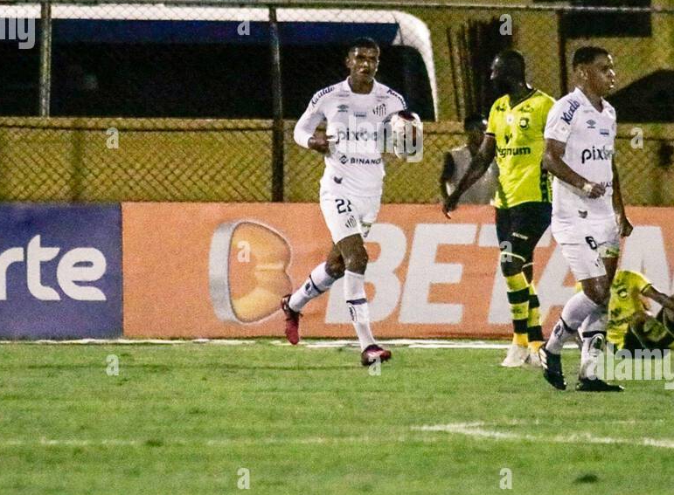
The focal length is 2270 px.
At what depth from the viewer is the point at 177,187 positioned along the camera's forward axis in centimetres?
2036

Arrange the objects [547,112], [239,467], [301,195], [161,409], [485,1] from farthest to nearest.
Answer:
1. [485,1]
2. [301,195]
3. [547,112]
4. [161,409]
5. [239,467]

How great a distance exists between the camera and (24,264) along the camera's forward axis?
19.1 m

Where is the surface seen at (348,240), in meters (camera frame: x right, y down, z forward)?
(0.08, -0.05, 16.32)

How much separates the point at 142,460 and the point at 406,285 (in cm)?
880

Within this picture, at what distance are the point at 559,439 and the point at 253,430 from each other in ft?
5.42

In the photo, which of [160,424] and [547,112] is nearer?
[160,424]

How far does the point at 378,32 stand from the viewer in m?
22.6

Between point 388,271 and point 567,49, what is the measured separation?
17.9ft

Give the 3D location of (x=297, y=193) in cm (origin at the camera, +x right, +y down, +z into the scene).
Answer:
(-36, -49, 2061)

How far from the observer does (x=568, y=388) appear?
14917 mm

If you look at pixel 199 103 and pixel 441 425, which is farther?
pixel 199 103

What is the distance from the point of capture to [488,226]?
1980 centimetres

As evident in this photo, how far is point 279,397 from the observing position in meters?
14.1

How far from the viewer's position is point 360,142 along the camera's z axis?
16.4 metres

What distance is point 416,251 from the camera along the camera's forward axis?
1967 cm

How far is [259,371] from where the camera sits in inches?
632

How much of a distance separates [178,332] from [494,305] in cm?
274

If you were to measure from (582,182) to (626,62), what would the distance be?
1046cm

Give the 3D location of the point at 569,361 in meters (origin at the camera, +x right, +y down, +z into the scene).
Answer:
(1.78, 0.88, 17.40)

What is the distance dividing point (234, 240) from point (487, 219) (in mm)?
2208

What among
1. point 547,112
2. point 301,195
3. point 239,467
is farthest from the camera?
point 301,195
